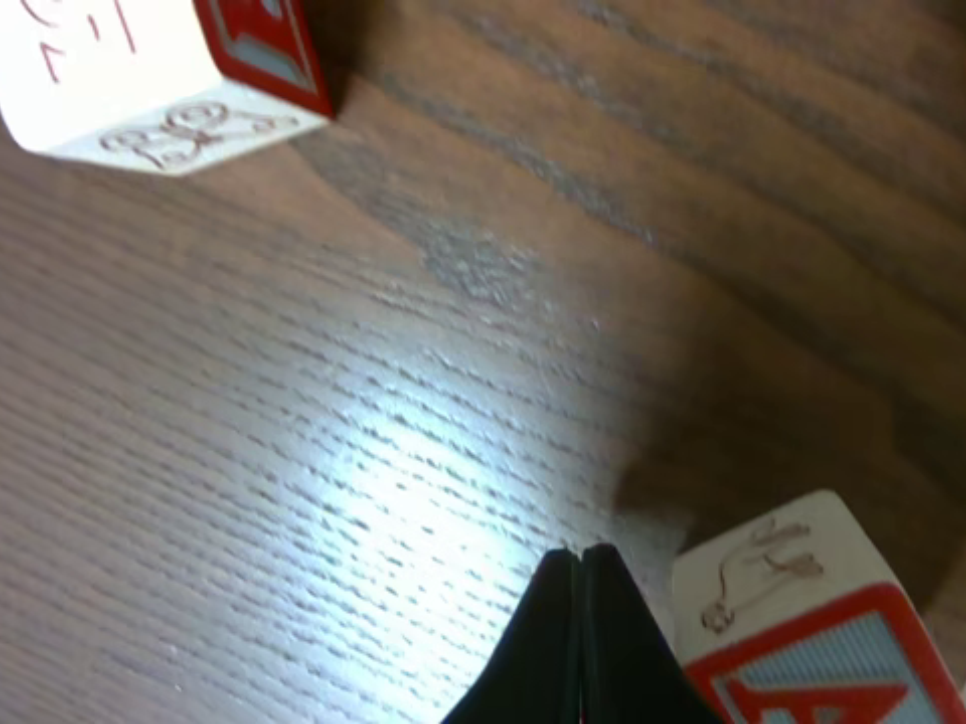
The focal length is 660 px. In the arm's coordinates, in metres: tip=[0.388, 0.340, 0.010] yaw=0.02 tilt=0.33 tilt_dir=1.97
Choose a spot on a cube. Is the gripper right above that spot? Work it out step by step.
Cube: at (149, 87)
Where the gripper would land: (584, 550)
Error right in the image ≈ -0.048 m
Error up in the image ≈ 0.068 m
Image right, in the arm's axes = (cos(yaw), sin(yaw)) = (cos(0.02), sin(0.02)) = (1.000, 0.020)
Image up, in the arm's axes = (-sin(yaw), cos(yaw)) = (-0.020, 1.000)
Move = error right · image right + error up · image up = -0.048 · (1.000, 0.020) + 0.068 · (-0.020, 1.000) = (-0.049, 0.067) m
New position = tip + move = (0.388, 0.340) + (-0.049, 0.067) = (0.339, 0.407) m
Length of the move = √((-0.049)² + 0.067²) = 0.083 m
Lined up (within 0.02 m)? 0.083 ≥ 0.02, so no
